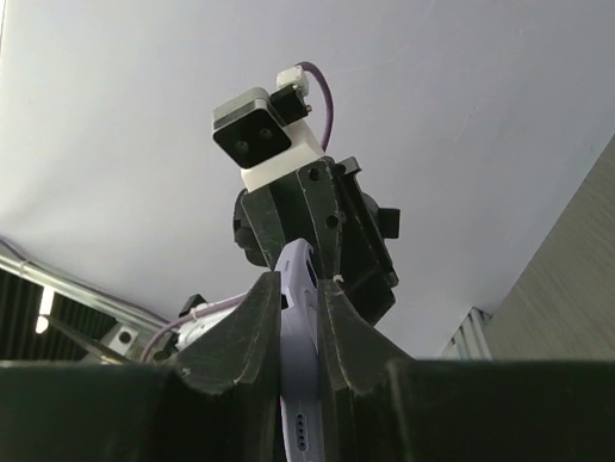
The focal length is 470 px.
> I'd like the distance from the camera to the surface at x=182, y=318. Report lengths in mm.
543 millimeters
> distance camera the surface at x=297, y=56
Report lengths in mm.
712 millimeters
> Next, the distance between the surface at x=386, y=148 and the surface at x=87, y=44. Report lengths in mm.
511 millimeters
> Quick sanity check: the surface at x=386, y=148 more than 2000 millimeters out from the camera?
No
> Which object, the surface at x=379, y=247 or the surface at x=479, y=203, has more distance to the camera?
The surface at x=479, y=203
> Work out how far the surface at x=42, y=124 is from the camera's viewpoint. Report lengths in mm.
815 millimeters
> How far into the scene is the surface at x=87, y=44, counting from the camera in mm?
748 millimeters
